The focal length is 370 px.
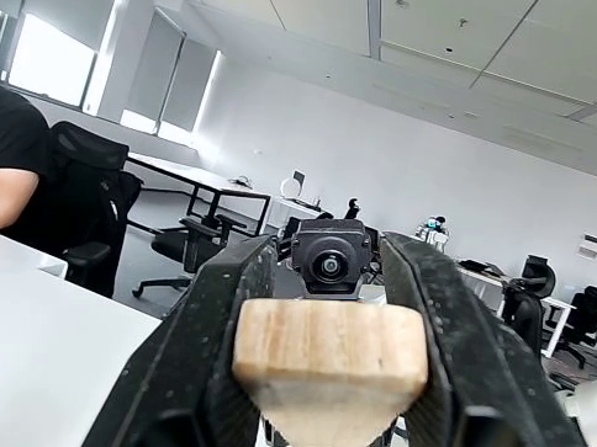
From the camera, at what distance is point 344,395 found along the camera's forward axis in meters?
0.06

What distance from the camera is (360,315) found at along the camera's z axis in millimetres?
63

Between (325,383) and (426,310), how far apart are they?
21mm

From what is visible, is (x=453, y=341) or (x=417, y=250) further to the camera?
(x=417, y=250)

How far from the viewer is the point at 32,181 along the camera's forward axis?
38.11 inches

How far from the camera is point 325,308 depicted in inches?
2.52

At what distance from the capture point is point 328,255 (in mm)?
188

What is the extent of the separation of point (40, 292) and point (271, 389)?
29.71 inches

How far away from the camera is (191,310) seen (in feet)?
0.21

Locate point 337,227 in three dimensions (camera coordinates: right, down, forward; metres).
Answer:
(0.022, 0.002, 0.211)

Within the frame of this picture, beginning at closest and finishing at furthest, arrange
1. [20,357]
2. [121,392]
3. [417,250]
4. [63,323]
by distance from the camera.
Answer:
1. [121,392]
2. [417,250]
3. [20,357]
4. [63,323]

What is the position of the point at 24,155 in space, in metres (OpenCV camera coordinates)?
(-0.678, -0.169, 0.970)

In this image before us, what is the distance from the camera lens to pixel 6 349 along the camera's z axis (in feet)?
1.66

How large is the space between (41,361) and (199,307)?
0.57 metres

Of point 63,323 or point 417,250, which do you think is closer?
point 417,250

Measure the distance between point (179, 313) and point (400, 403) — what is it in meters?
0.04

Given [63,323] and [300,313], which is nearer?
[300,313]

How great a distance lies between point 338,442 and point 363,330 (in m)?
0.04

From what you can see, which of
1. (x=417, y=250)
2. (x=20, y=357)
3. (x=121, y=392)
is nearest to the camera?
(x=121, y=392)

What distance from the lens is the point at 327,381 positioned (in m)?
0.06

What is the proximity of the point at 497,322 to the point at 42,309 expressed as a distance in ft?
2.37

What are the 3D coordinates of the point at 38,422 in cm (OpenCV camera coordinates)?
(-27.4, 21.1, 41.4)

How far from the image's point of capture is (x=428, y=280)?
6.9cm
